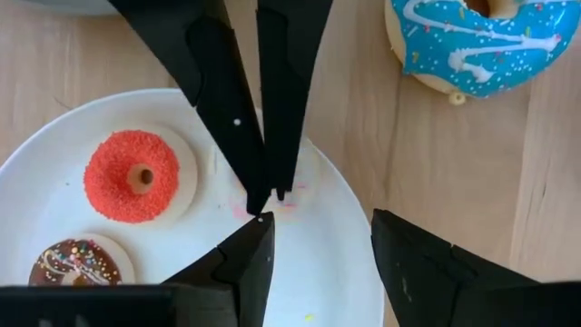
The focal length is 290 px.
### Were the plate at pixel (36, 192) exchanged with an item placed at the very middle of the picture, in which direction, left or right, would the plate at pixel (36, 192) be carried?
Right

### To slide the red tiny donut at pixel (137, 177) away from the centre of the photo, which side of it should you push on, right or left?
Right

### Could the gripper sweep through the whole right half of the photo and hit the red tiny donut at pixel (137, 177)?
No

